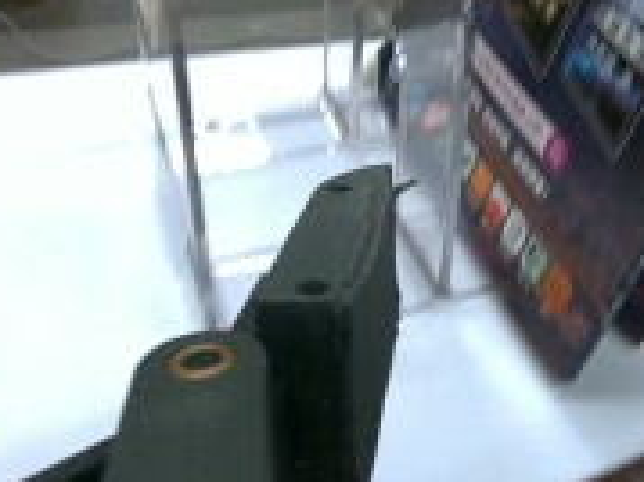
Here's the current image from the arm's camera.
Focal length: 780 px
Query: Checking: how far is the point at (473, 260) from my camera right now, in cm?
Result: 29.7 centimetres
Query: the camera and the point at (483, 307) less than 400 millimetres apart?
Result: yep
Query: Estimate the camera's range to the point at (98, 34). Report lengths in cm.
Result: 175.1 centimetres
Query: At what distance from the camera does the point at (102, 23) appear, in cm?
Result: 178.6 centimetres
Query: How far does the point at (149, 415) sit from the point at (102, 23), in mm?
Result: 1844 millimetres
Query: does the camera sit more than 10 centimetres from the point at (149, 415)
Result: nope
